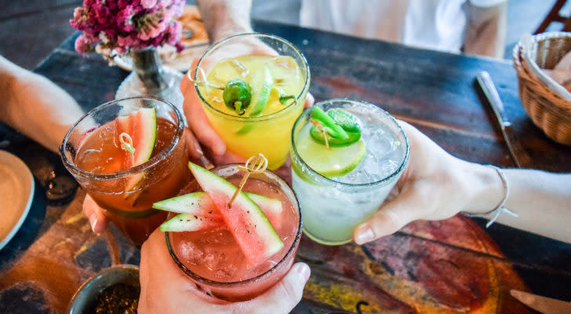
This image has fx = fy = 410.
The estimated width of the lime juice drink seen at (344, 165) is 8 cm.
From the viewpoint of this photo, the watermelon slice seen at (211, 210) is 27 cm away.
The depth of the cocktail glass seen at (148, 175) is 28 cm.
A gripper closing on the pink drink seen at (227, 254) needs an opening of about 8 cm.
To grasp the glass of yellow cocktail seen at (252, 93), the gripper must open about 9 cm.
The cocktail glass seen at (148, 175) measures 8 cm across.
